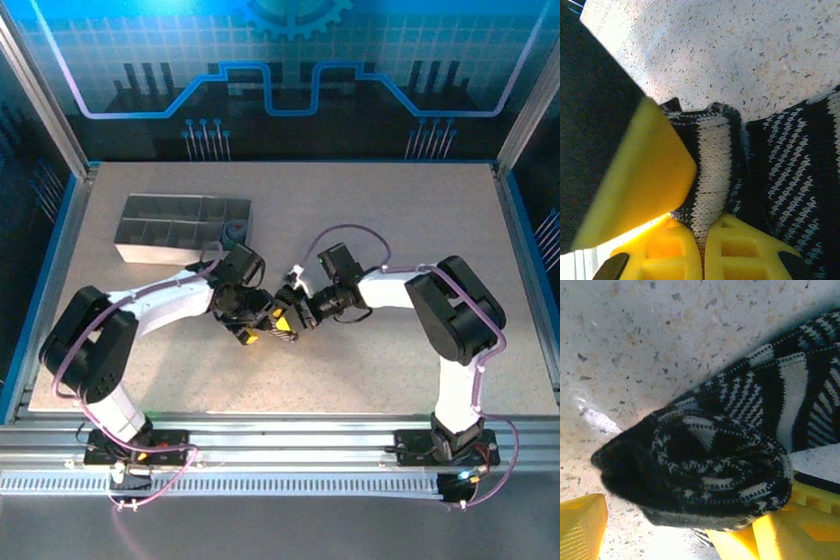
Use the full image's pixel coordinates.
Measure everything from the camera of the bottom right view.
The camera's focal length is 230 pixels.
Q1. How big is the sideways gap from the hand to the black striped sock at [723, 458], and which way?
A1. Right 1.5 centimeters.

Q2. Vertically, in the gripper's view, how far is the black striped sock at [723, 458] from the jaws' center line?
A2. Up 2.6 centimeters.

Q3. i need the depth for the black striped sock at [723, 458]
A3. ~7.8 centimeters.

